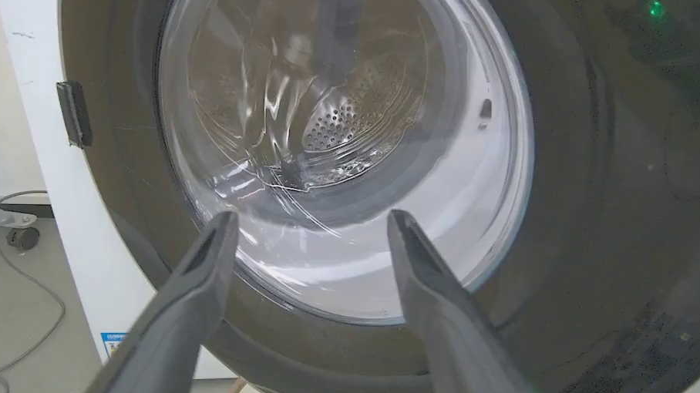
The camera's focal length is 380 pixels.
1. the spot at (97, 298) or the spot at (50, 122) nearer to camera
the spot at (50, 122)
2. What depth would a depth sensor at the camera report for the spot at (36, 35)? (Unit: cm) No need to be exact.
32 cm
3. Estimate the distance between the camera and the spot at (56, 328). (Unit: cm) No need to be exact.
66 cm
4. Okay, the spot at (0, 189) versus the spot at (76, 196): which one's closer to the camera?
the spot at (76, 196)
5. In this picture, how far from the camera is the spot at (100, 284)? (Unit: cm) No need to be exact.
46 cm
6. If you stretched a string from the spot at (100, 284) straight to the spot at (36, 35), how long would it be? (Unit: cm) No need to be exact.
31 cm
